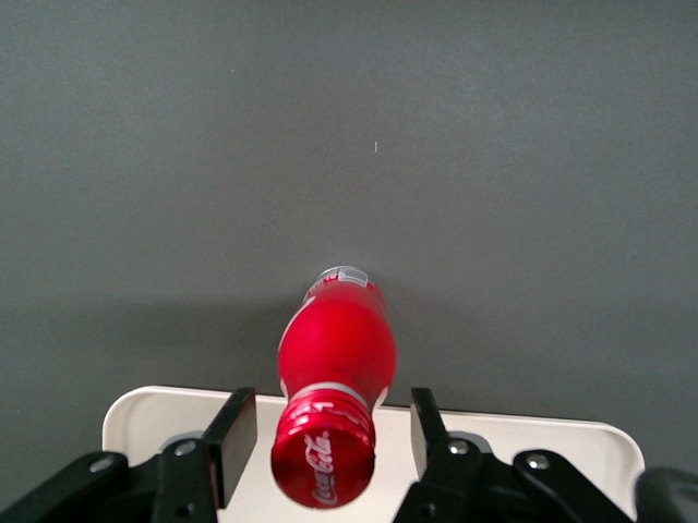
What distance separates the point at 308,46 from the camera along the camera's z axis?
0.261 meters

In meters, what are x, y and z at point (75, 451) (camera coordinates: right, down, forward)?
(-0.194, 0.132, 0.290)

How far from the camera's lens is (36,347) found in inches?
11.07

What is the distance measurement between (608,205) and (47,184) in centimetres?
36.7

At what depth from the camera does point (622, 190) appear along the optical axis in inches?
10.84

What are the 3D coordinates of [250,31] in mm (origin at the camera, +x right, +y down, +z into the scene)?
(-64, -144, 259)

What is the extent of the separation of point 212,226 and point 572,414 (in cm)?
28.0

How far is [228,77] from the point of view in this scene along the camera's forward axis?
0.861ft

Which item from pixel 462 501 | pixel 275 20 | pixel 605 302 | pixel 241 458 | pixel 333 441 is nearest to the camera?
pixel 462 501

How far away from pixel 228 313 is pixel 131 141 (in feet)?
0.416

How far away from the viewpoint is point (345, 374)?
137 mm

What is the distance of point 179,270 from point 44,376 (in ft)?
0.395

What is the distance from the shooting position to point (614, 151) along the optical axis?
0.272 m

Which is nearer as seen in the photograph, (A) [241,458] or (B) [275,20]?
(A) [241,458]

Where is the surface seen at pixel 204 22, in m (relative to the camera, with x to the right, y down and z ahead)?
(-0.093, -0.149, 0.258)

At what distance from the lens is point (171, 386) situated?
0.287 metres

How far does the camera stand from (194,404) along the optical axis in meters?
0.287

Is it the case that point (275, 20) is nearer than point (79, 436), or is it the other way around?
point (275, 20)

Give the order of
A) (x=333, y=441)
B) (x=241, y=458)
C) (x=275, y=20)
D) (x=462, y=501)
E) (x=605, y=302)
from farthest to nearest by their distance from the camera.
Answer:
(x=605, y=302) > (x=275, y=20) > (x=241, y=458) > (x=333, y=441) > (x=462, y=501)

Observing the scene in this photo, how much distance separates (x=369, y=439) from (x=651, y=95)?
0.956 feet

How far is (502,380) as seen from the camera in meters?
0.289

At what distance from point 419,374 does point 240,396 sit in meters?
0.170

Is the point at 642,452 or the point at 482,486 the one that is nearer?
the point at 482,486
